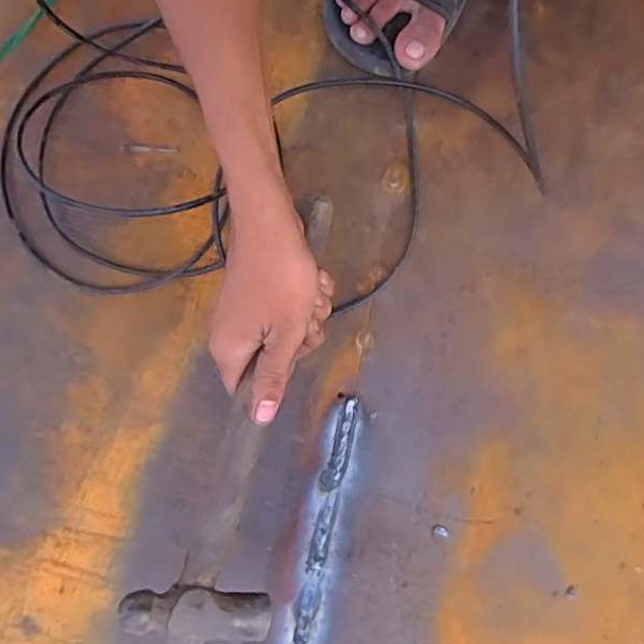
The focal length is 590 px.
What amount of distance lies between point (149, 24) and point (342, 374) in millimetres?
344

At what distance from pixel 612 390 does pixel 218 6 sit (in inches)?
15.04

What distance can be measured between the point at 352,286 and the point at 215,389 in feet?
0.433

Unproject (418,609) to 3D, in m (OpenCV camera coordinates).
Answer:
(0.073, 0.207, 0.444)

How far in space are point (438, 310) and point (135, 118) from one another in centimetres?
30.2

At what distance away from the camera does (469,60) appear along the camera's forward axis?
0.474m

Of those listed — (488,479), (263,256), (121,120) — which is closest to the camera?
(263,256)

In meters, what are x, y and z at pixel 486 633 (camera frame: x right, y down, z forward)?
(0.121, 0.224, 0.438)

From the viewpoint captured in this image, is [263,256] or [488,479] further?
[488,479]

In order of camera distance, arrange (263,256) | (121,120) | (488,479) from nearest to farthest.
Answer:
(263,256)
(488,479)
(121,120)

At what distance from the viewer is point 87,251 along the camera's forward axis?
0.492 meters

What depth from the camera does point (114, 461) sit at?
0.477m

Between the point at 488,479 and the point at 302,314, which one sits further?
the point at 488,479

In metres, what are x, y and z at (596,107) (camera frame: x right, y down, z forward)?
(0.227, -0.177, 0.457)

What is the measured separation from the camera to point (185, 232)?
0.496 meters

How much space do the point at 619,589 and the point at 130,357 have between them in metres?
0.408

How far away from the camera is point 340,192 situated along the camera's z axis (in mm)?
478

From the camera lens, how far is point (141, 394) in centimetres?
47.9

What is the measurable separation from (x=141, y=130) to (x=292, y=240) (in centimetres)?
22.8

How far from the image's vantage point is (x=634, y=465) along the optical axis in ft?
1.439

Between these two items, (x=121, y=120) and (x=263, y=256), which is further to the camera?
(x=121, y=120)

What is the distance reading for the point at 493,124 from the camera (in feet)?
1.529

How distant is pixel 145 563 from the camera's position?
18.48 inches
